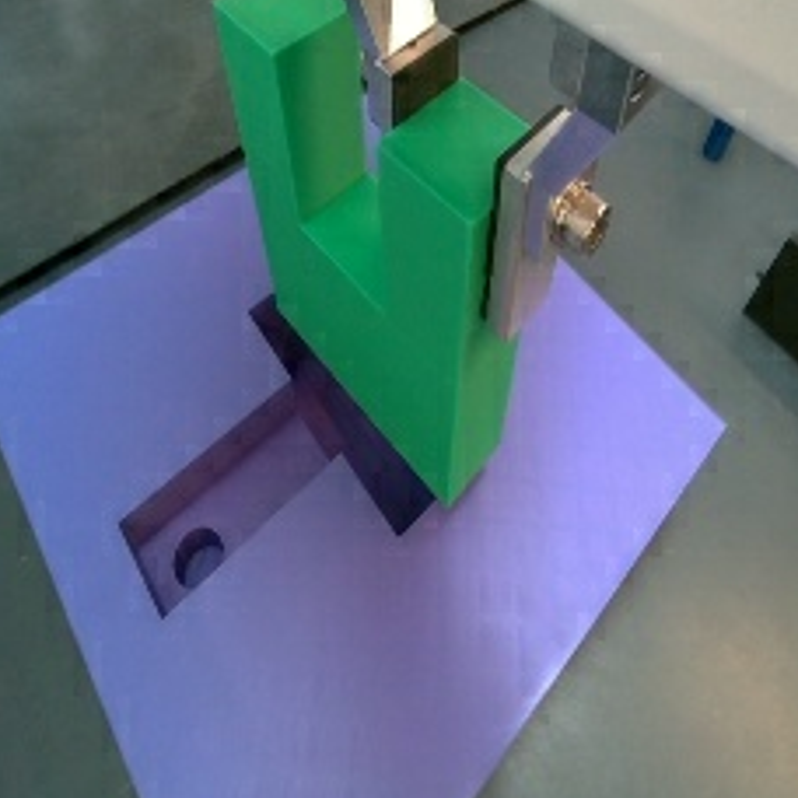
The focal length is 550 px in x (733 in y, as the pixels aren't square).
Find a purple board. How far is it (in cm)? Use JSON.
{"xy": [337, 656], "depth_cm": 18.2}
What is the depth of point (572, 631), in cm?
19.1
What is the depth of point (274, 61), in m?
0.149
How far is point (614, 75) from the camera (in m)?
0.092
